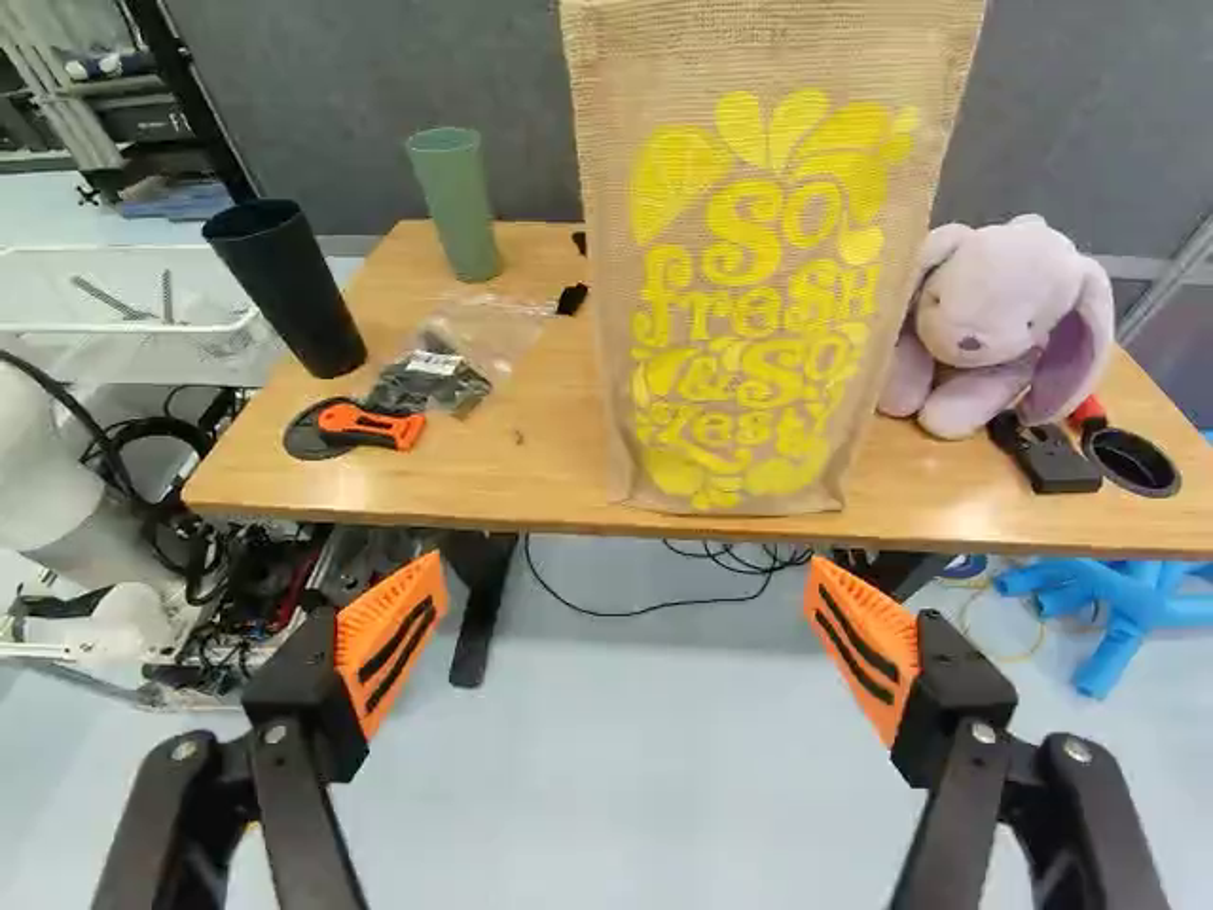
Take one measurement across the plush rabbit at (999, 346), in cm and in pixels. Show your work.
Real size ~ 17.8 cm
Edge pixels: (988, 421), (1021, 217)
Size in pixels = sqrt((1021 - 988)**2 + (421 - 217)**2) = 207 px
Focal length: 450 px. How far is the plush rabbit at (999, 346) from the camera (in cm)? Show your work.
Depth = focal length * real size / size in pixels = 450 * 17.8 / 207 = 38.7 cm
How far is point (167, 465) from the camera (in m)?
0.720
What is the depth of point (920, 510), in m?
0.400
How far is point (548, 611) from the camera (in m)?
1.030
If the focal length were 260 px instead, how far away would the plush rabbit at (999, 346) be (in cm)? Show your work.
Depth = focal length * real size / size in pixels = 260 * 17.8 / 207 = 22.4 cm
